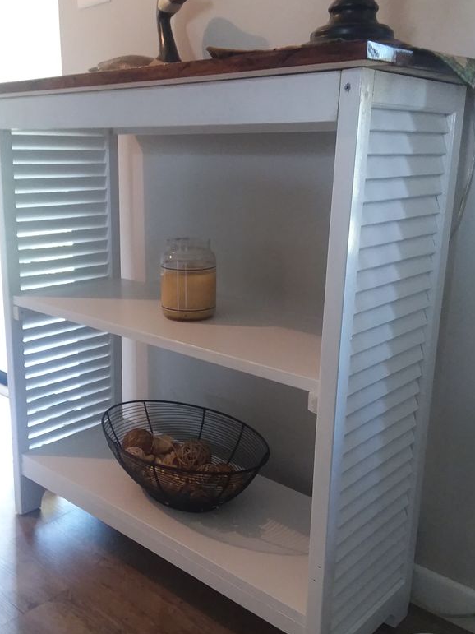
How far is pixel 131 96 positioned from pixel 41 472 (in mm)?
808

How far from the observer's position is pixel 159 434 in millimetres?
1435

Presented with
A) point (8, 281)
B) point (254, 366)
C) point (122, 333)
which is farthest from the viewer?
point (8, 281)

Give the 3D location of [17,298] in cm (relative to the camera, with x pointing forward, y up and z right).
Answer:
(131, 4, -45)

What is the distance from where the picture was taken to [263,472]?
1375 millimetres

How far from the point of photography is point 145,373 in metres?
1.59

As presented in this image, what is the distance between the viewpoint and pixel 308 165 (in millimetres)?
1172

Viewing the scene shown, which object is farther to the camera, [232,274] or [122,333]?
[232,274]

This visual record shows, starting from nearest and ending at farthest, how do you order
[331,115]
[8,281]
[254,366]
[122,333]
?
[331,115], [254,366], [122,333], [8,281]

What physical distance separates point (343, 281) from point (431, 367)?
0.34m

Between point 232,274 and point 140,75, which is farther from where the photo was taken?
point 232,274

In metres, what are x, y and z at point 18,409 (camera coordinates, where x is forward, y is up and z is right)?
(1.39, -0.20, -0.48)

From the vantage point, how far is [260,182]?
1247mm

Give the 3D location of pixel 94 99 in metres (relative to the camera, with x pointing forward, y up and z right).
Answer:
(1.04, 0.35, -0.23)

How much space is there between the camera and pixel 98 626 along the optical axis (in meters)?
1.11

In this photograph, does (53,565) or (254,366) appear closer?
(254,366)

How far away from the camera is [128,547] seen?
132 cm

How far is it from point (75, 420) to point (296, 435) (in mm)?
554

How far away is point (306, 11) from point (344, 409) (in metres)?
0.71

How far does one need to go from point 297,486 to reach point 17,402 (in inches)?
24.7

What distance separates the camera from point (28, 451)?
141 cm

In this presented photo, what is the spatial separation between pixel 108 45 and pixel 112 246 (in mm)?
459

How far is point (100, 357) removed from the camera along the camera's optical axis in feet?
5.11
